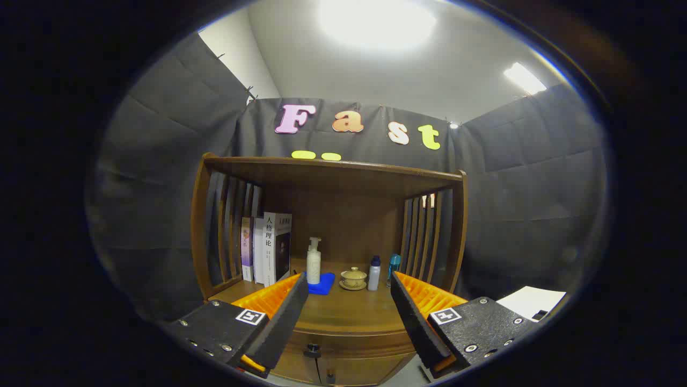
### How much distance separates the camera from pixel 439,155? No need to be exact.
Pixel 439,155 lies at roughly 1.12m from the camera.

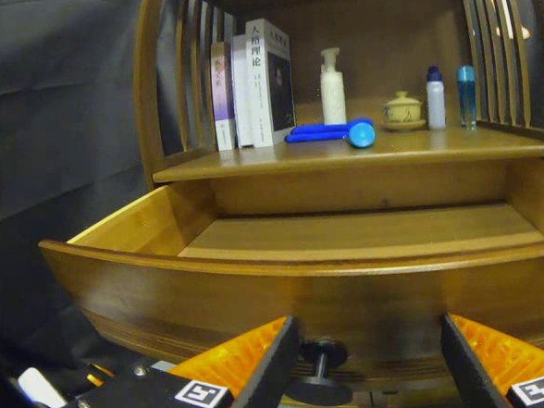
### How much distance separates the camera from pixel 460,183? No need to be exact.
Pixel 460,183 lies at roughly 0.38m from the camera.

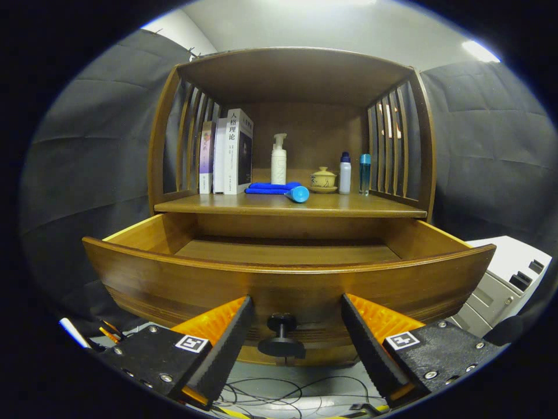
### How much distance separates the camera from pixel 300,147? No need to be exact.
Pixel 300,147 lies at roughly 0.61m from the camera.

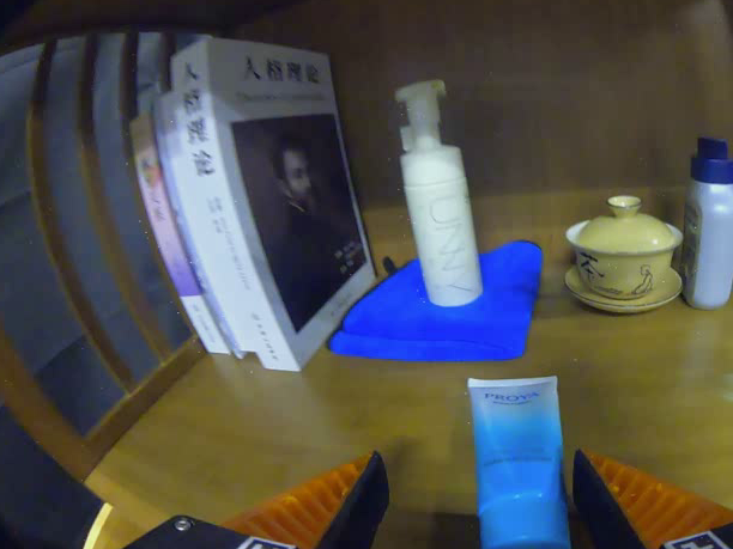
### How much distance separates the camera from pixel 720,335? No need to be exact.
Pixel 720,335 lies at roughly 0.17m from the camera.

